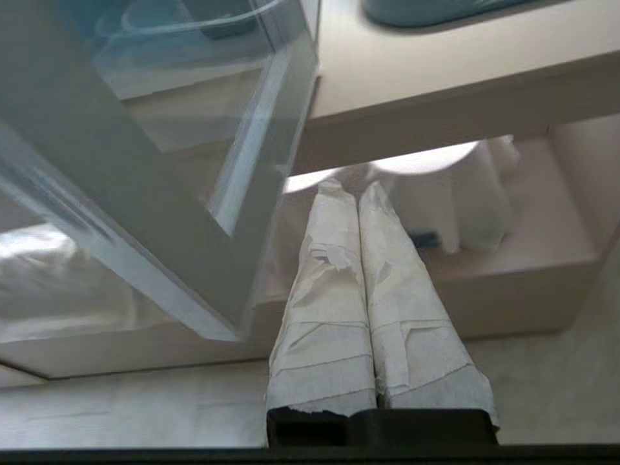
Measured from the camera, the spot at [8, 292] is 112.5 cm away.
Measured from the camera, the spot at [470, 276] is 86.7 cm away.
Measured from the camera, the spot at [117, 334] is 112.7 cm away.
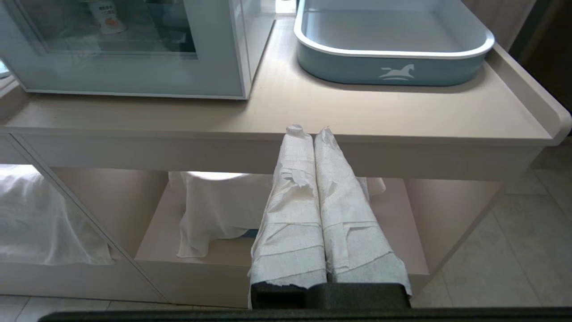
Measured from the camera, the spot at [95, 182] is 66.1 cm away.
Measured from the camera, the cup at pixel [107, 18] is 38.8 cm away.
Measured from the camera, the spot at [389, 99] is 47.4 cm away.
